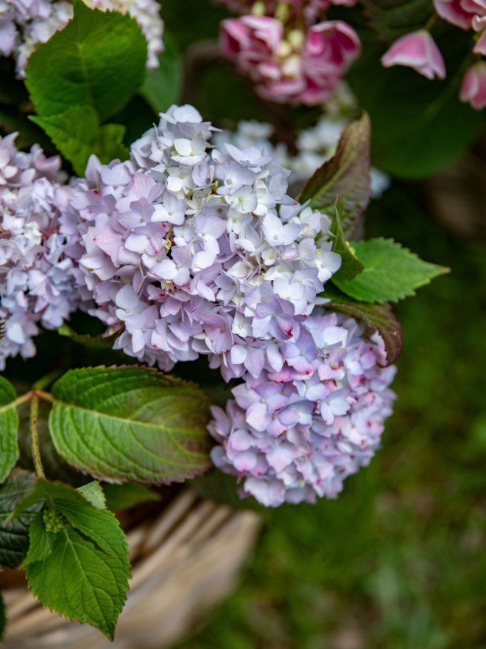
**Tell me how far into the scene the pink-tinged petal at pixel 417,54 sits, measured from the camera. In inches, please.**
21.4 inches.

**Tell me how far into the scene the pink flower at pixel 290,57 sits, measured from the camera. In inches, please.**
24.5 inches.

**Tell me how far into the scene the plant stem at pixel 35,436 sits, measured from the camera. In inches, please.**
18.8 inches.

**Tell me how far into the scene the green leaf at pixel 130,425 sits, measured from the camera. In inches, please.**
19.3 inches.

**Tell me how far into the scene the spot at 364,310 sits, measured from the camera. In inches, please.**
18.9 inches.

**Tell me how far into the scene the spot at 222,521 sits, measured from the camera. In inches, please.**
25.0 inches.

